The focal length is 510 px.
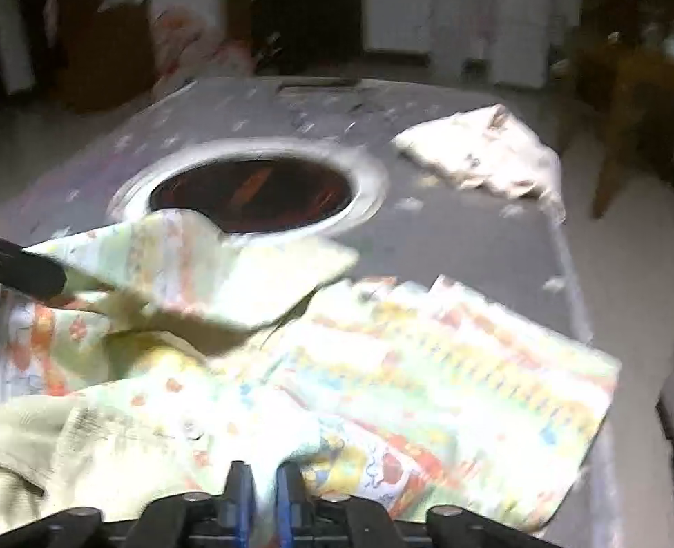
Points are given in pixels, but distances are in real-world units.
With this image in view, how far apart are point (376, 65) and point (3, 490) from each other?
4920 millimetres

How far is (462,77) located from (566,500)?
15.450ft

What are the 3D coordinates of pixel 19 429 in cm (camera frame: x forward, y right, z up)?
(14.6, -10.9, -5.1)

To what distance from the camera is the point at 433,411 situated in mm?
275

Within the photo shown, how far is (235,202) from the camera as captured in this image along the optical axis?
555 mm

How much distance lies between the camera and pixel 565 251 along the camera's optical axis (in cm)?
48.0

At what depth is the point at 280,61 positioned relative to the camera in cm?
464.0

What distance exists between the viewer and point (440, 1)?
4.242 m

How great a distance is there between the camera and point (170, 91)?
10.893 feet

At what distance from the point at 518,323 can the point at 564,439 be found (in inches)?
3.93

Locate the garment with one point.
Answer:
(194, 410)

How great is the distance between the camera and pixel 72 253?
23.6 centimetres

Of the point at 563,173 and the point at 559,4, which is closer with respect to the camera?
the point at 563,173

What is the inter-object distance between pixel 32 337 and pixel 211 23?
4361mm

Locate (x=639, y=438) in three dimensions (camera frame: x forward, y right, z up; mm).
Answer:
(1096, 789, -378)

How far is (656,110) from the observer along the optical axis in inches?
107.23

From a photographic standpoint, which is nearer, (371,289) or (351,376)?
(351,376)

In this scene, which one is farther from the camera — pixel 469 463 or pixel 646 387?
pixel 646 387
